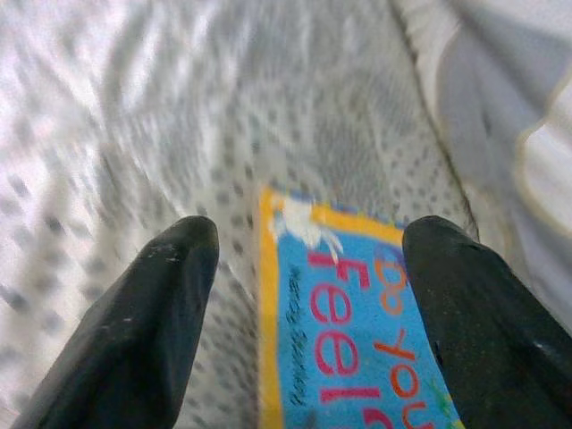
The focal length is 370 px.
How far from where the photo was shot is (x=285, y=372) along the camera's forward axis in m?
0.161

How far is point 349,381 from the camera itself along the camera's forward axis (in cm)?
17.2

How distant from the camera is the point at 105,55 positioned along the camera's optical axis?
20.3 cm

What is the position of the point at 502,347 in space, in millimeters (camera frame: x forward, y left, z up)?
(62, -37, -23)

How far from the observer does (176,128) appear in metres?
0.200

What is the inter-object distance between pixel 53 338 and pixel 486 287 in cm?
14.2

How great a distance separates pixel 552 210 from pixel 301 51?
0.222 m

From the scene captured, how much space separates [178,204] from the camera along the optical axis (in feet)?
0.586

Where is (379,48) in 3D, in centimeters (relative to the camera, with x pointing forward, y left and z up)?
(35.7, -9.1, 16.4)

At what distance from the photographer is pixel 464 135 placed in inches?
13.60

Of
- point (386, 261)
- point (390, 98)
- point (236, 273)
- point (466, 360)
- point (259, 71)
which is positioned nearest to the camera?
point (466, 360)

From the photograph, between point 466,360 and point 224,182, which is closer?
point 466,360

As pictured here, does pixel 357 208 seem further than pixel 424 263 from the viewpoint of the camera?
Yes

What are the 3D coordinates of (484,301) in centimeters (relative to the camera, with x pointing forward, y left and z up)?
(6.6, -3.6, -1.6)

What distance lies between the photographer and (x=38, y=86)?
0.177 meters

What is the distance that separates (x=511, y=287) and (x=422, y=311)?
0.029 metres

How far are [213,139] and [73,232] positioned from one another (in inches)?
3.50

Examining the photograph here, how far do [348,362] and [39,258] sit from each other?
14.3 centimetres

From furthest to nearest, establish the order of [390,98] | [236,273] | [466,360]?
[390,98], [236,273], [466,360]

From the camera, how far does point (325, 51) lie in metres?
0.308

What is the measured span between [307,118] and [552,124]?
0.178 m

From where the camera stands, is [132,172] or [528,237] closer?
[132,172]

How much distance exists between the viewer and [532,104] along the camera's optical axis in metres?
0.279
